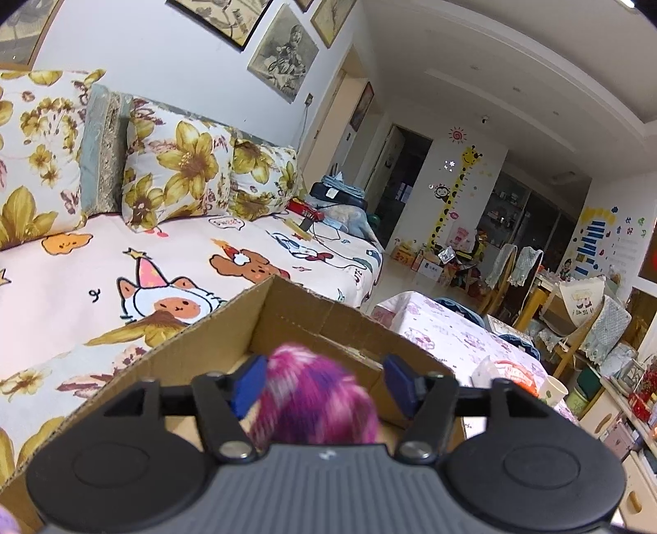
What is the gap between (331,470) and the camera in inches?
2.11

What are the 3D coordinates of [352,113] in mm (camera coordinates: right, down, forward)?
(251, -1696, 2638)

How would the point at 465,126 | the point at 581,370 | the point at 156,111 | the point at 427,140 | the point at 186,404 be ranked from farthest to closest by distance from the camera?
the point at 427,140 → the point at 465,126 → the point at 581,370 → the point at 156,111 → the point at 186,404

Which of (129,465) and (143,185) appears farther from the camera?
(143,185)

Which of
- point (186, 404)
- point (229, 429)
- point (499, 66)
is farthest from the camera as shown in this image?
point (499, 66)

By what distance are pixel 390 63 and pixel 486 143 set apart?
70.12 inches

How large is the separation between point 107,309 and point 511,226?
16.513 feet

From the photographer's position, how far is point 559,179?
122.83 inches

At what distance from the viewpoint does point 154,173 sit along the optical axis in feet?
2.245

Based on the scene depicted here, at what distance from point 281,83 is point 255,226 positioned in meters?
0.913

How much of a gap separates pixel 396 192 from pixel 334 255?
11.641 ft

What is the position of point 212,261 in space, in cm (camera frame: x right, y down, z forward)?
(-29.7, -7.1, 76.7)

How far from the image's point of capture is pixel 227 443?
62mm

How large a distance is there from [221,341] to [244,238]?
84.7 centimetres

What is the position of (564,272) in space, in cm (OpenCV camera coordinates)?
(254.9, -16.5, 256.2)

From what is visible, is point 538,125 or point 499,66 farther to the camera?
point 538,125

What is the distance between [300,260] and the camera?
1.094 meters

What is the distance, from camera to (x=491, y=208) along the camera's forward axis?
412.5 cm

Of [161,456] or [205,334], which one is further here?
[205,334]

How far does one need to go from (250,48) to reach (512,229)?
447.3 cm

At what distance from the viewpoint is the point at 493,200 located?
4089 mm

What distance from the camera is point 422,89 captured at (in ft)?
9.615

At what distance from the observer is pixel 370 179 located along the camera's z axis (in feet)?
13.534
